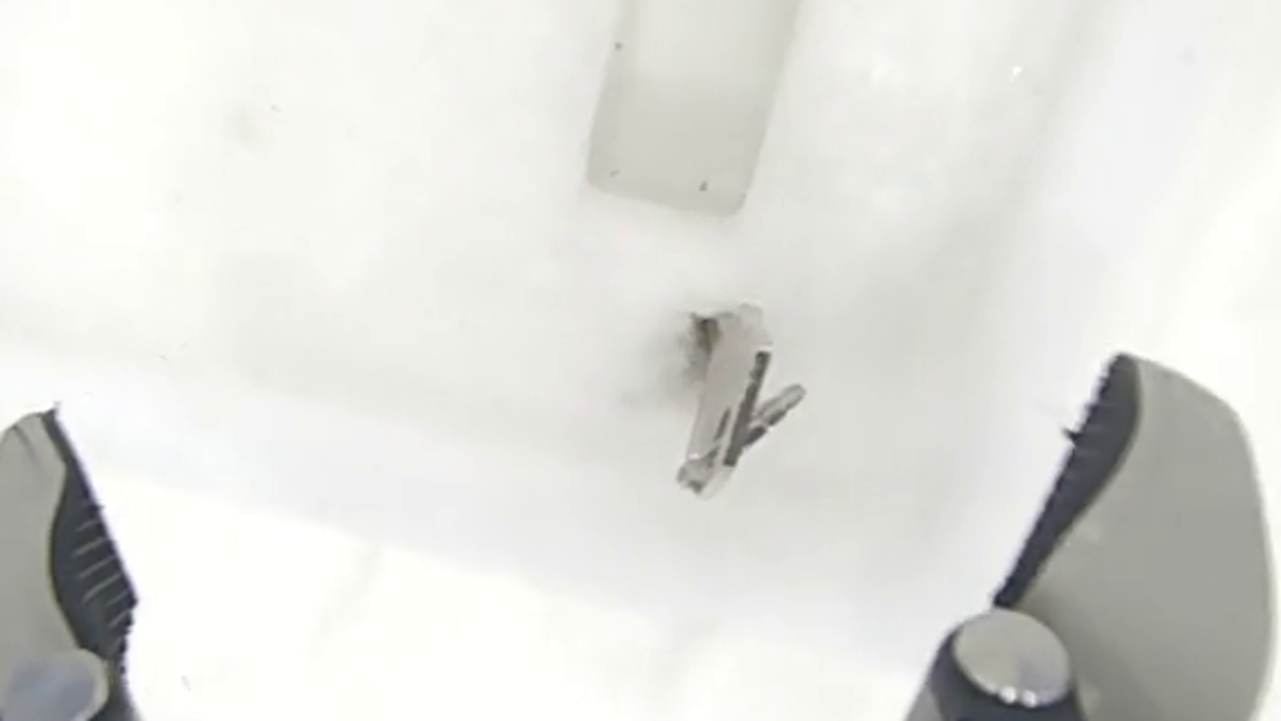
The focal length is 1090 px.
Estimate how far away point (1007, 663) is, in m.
0.080
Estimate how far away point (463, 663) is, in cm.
23.3
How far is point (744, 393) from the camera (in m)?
0.156
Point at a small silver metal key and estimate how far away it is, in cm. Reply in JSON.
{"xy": [737, 400], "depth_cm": 15.6}
